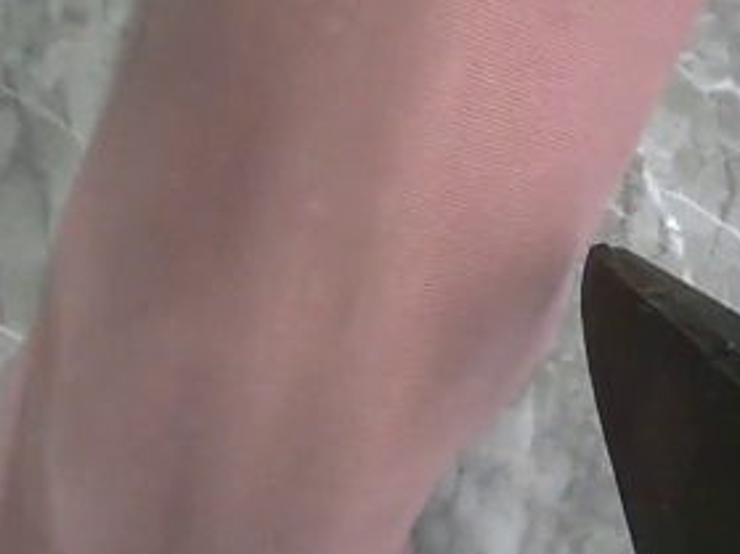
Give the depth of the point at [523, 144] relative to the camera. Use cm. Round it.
about 14 centimetres
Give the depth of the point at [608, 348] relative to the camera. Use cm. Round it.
about 14 centimetres
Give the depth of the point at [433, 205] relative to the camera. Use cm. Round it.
about 14 centimetres
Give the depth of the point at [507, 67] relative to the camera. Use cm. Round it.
about 14 centimetres
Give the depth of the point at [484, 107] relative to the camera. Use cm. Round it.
about 14 centimetres
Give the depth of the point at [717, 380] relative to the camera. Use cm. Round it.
about 10 centimetres
